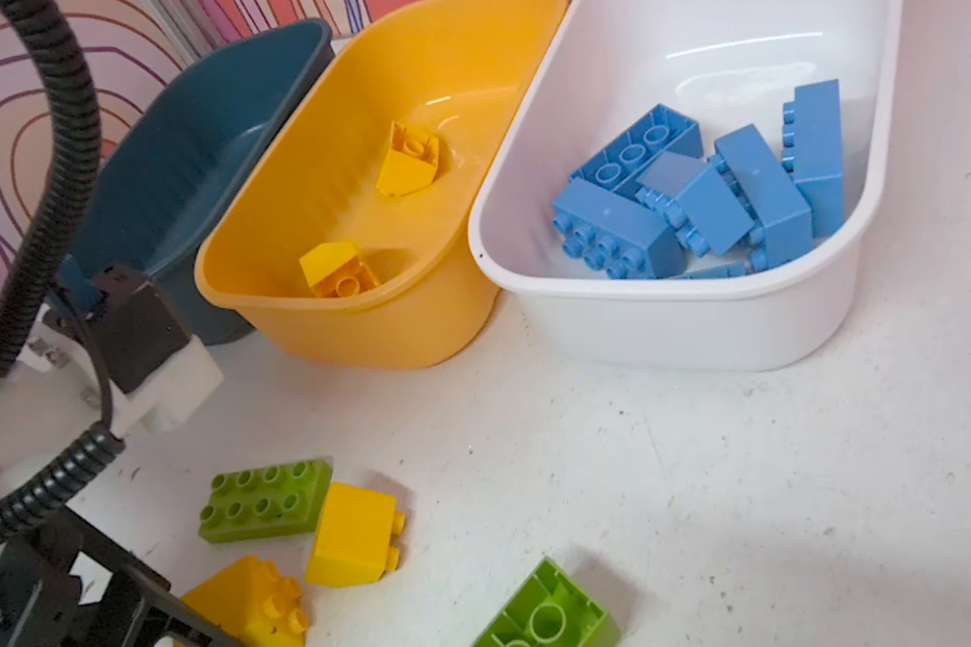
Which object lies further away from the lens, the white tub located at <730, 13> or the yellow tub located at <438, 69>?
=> The yellow tub.
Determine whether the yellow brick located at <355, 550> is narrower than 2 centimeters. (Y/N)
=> N.
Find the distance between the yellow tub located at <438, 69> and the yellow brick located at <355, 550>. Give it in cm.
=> ~33.1 centimeters.
